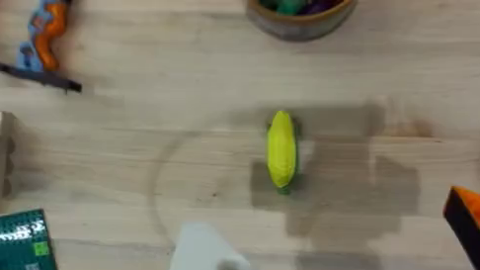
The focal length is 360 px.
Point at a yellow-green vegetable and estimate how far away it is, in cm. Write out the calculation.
Position in the image: (280, 148)
Edge pixels: (282, 111), (282, 193)
Span in the image = 193 - 111 = 82 px
Real span ~ 9.1 cm
Distance from the camera = focal length * real span / span in the image = 360 * 9.1 / 82 = 40.0 cm
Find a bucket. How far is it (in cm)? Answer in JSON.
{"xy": [300, 20], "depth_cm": 31.8}
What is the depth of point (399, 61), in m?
0.41
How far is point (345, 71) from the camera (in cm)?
41.3
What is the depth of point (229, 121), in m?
0.42
